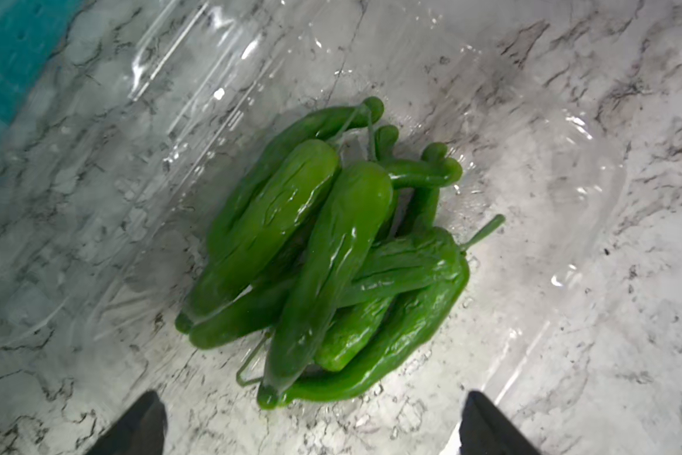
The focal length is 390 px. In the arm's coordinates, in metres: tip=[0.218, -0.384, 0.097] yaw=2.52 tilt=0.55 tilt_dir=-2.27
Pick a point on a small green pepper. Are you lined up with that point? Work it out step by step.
Small green pepper: at (296, 190)
Going straight down, the gripper lands at: (294, 350)
Offset right in the image ≈ 0.002 m
Offset up in the image ≈ 0.053 m
Image right, in the arm's axes = (cos(yaw), sin(yaw)) = (cos(2.52), sin(2.52)) = (-0.813, 0.582)
Image up, in the arm's axes = (-sin(yaw), cos(yaw)) = (-0.582, -0.813)
Move = offset right × image right + offset up × image up = 0.002 × (-0.813, 0.582) + 0.053 × (-0.582, -0.813) = (-0.032, -0.042) m
New position = tip + move = (0.218, -0.384) + (-0.032, -0.042) = (0.186, -0.426) m
Distance to move = √((-0.032)² + (-0.042)²) = 0.053 m
Lined up (within 0.02 m)? 0.053 ≥ 0.02, so no
